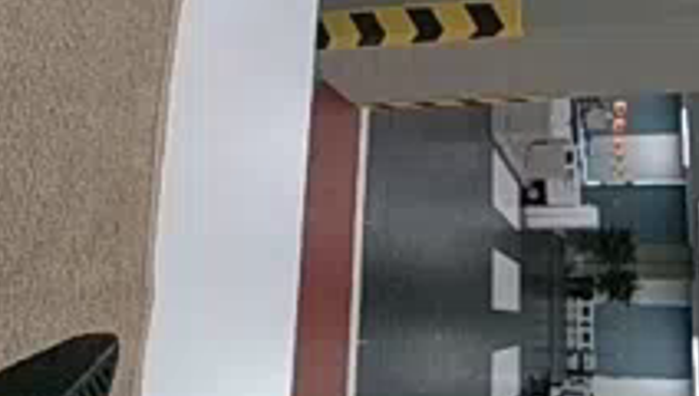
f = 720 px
For pixel column 311, row 367 versus pixel column 380, row 374, the deeper object is pixel column 380, row 374.
Of the two, pixel column 529, row 8 and pixel column 150, row 272, the farther is pixel column 529, row 8.
Pixel column 611, row 21 and pixel column 380, row 374 sit about 7.0 ft from each other.
The distance between the lens and pixel column 611, row 21 is 6.7 ft.
In this image, the depth of pixel column 410, row 364 is roughly 13.3 ft.
The distance from the camera to pixel column 377, row 334 is 11.5 ft.
